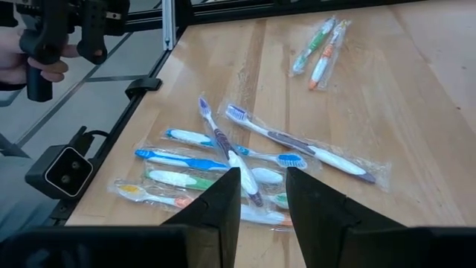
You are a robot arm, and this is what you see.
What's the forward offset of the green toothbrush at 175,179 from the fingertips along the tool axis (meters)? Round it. 0.13 m more.
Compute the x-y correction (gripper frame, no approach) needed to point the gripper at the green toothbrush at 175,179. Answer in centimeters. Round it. Move 8 cm left and 8 cm down.
